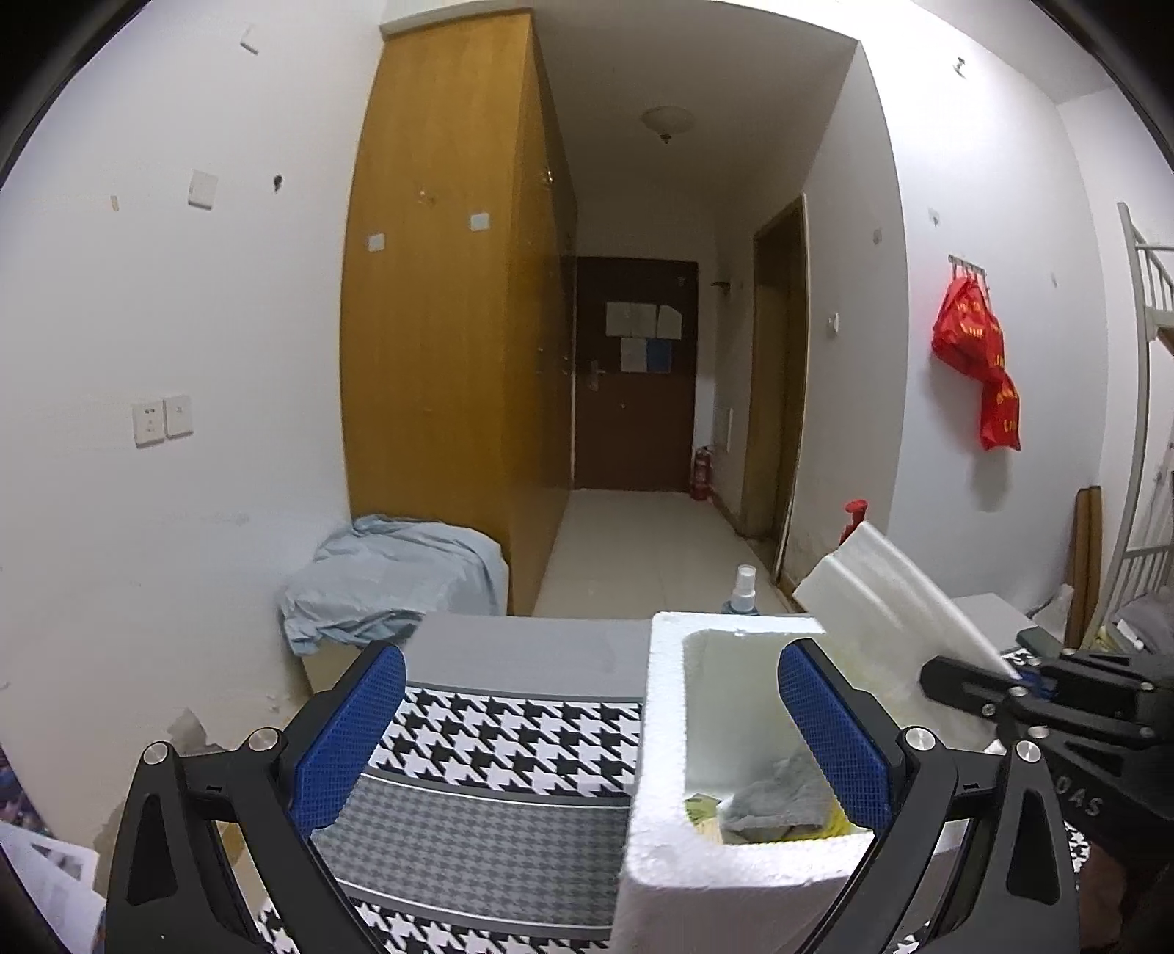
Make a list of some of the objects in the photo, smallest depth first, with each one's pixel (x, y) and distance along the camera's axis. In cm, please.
- white styrofoam box: [717, 723], 26.2 cm
- light blue cloth: [374, 578], 113.1 cm
- wooden wardrobe: [456, 334], 126.5 cm
- brown door: [781, 348], 249.6 cm
- brown door: [636, 337], 361.2 cm
- red fire extinguisher: [701, 481], 372.9 cm

